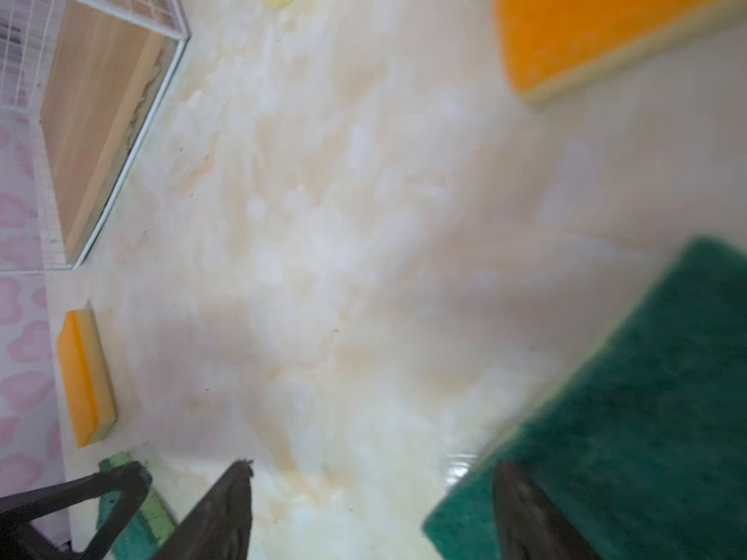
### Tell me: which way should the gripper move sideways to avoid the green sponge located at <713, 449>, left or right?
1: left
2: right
1

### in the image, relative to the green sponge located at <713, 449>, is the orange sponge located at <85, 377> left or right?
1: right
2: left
2

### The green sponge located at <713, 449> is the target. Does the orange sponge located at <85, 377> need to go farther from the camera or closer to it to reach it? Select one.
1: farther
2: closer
2

